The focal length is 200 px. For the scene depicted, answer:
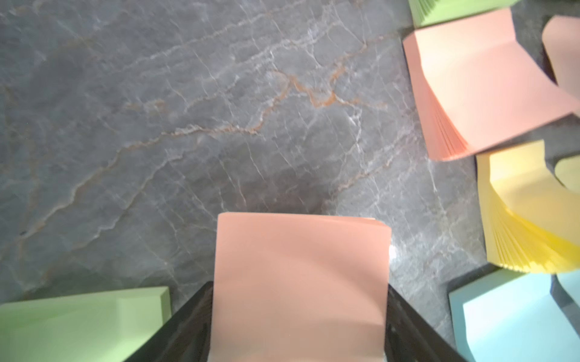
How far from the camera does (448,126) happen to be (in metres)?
0.116

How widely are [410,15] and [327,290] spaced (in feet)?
0.524

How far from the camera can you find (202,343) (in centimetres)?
8.2

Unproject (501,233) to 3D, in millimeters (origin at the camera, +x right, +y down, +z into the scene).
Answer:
(142, 35, 138)

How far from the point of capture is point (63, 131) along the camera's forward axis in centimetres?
9.9

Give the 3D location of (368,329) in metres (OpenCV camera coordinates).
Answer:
(0.028, 0.052, 0.075)

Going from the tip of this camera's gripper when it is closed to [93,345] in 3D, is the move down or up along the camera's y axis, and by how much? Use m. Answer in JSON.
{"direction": "down", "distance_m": 0.022}

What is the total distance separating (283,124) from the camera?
11.8cm

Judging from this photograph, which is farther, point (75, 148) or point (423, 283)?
point (423, 283)

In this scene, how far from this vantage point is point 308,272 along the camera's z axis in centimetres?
7.6

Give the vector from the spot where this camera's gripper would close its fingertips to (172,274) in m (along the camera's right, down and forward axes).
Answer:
(-0.067, -0.002, 0.016)

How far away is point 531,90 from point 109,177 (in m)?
0.243

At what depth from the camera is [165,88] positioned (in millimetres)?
106

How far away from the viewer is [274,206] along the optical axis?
11.9 cm

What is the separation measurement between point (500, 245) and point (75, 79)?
270 mm

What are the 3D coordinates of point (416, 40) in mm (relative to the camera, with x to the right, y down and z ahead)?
(73, -78, 121)

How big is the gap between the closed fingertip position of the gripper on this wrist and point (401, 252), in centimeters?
8.1

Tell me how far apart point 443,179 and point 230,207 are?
0.461 feet

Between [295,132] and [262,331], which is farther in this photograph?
[295,132]

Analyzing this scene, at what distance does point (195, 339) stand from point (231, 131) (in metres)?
0.090

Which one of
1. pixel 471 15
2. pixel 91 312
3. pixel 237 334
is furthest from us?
pixel 471 15

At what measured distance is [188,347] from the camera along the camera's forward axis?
72 mm

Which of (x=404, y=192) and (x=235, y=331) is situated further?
(x=404, y=192)

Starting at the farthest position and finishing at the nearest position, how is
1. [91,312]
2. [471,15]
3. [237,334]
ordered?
[471,15] > [91,312] > [237,334]

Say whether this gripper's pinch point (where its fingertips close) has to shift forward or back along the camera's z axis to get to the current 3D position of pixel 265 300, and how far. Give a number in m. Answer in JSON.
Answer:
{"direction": "back", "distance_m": 0.021}

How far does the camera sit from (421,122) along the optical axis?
0.133 metres
